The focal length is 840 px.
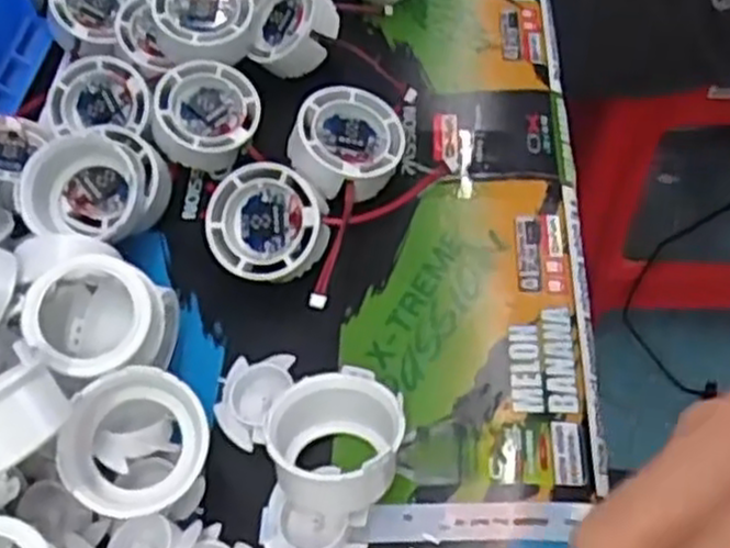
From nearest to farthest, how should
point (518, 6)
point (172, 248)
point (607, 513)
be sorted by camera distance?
point (607, 513), point (172, 248), point (518, 6)

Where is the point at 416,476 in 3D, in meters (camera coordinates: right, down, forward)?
(0.021, 0.082, 0.349)

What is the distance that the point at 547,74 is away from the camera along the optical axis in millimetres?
456

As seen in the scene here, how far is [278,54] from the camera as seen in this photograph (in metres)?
0.461

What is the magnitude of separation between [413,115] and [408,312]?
0.395 feet

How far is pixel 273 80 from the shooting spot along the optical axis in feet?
1.566

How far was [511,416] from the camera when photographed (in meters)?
0.354

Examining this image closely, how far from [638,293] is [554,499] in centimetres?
77.0

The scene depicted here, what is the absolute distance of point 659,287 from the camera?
1043 millimetres

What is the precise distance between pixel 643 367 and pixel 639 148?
0.381 meters

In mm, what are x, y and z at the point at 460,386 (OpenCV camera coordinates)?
(42, 48, 366)

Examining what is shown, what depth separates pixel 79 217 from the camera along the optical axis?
41.8 cm

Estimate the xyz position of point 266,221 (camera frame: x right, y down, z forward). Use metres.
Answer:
(-0.046, -0.025, 0.393)

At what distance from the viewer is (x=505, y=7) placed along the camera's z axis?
1.580 ft

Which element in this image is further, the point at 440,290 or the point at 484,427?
the point at 440,290

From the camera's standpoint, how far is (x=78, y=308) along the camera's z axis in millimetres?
359

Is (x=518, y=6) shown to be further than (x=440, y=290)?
Yes

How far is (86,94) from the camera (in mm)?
453

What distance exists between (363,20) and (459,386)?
0.803 feet

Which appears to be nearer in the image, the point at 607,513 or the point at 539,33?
the point at 607,513

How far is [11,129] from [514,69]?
27.2cm

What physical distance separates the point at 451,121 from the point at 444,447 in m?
0.177

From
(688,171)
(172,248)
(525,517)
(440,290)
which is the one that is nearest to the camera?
(525,517)
